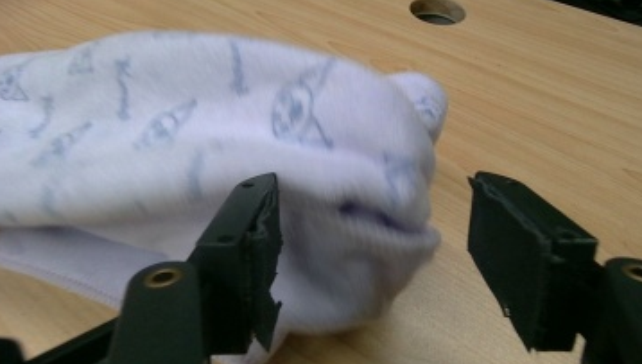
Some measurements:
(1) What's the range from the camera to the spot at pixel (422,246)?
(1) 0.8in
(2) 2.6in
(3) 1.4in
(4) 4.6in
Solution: (4)
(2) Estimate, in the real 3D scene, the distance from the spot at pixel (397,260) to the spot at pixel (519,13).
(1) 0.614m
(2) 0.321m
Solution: (2)
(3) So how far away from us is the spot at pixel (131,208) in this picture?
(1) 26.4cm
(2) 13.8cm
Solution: (2)
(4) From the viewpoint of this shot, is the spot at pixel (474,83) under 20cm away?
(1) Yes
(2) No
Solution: (2)
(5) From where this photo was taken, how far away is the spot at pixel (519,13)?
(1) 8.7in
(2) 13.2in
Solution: (2)
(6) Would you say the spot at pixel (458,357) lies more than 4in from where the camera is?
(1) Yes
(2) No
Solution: (1)
